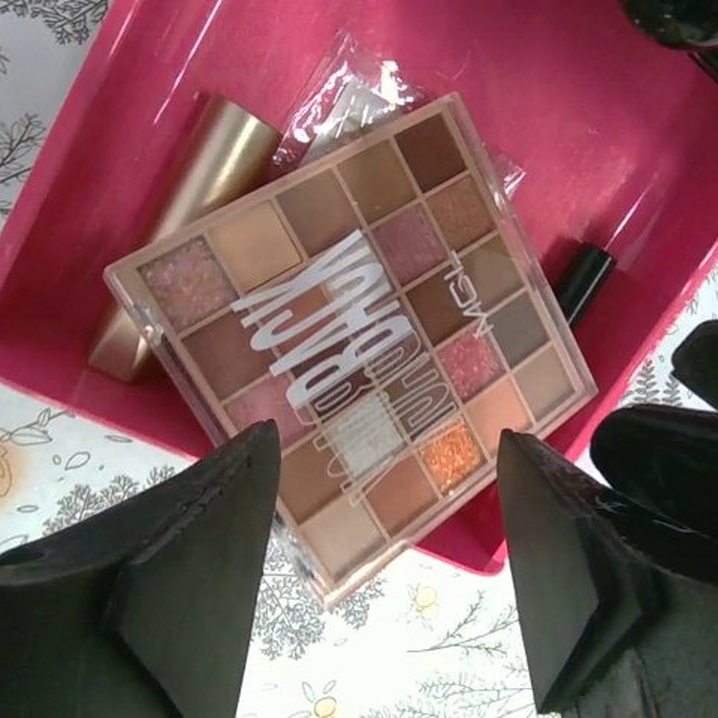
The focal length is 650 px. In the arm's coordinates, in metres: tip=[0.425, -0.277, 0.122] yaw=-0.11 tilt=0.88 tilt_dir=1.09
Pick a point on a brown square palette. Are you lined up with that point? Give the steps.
Brown square palette: at (347, 314)
Going straight down, the gripper lands at: (352, 430)
Offset right in the image ≈ -0.001 m
Offset up in the image ≈ 0.030 m
Image right, in the arm's axes = (cos(yaw), sin(yaw)) = (cos(-0.11), sin(-0.11)) = (0.994, -0.110)
Image up, in the arm's axes = (-sin(yaw), cos(yaw)) = (0.110, 0.994)
Move = offset right × image right + offset up × image up = -0.001 × (0.994, -0.110) + 0.030 × (0.110, 0.994) = (0.002, 0.030) m
New position = tip + move = (0.425, -0.277) + (0.002, 0.030) = (0.427, -0.247) m
Distance to move = √(0.002² + 0.030²) = 0.030 m
Lined up (within 0.02 m)? 0.030 ≥ 0.02, so no
